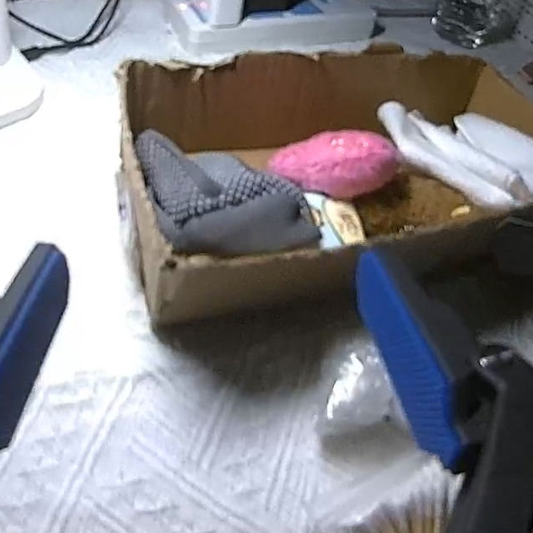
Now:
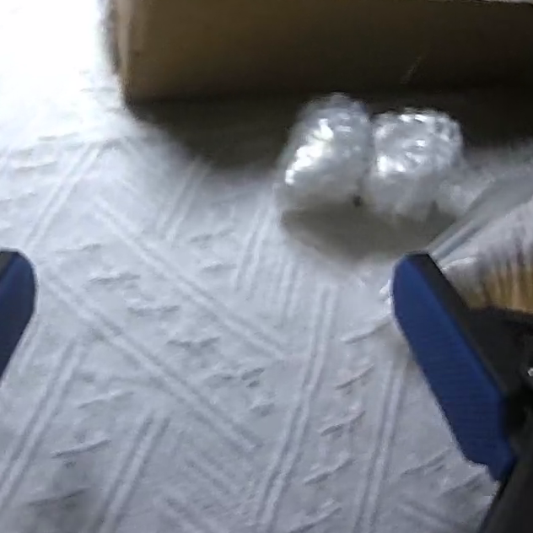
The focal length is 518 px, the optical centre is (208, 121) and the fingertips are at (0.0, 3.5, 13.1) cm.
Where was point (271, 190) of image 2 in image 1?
[296, 413]
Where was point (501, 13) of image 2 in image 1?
[518, 215]
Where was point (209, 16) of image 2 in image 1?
[239, 276]
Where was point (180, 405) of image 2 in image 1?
out of view
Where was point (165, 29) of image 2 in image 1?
[196, 288]
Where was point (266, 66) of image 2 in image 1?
[291, 293]
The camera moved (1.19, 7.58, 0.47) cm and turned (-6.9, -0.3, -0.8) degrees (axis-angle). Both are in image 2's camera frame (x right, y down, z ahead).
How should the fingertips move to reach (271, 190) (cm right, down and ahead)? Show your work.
Same point in image 1: (296, 413)
Lens distortion: too large to triangulate
Estimated depth ≈ 20.9 cm
Right of the camera = (x − centre x) × depth / focal length = (271 − 208) × 20.9 / 518 = 2.5 cm
Down from the camera = (y − centre y) × depth / focal length = (190 − 121) × 20.9 / 518 = 2.8 cm
Offset = (right, down, depth) − fingertips = (2.5, 2.8, 20.9) − (0.0, 3.5, 13.1) = (2.5, -0.7, 7.8) cm
Would the fingertips close on that exact spot? no
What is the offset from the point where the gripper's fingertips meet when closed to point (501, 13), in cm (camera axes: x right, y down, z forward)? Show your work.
Same point in image 1: (518, 215)
Lens distortion: too large to triangulate
Estimated depth ≈ 22.3 cm
Right of the camera ≈ 14.5 cm
Down from the camera ≈ -5.3 cm
Offset = (right, down, depth) − fingertips = (14.5, -5.3, 22.3) − (0.0, 3.5, 13.1) = (14.5, -8.8, 9.2) cm
Would the fingertips close on that exact spot? no
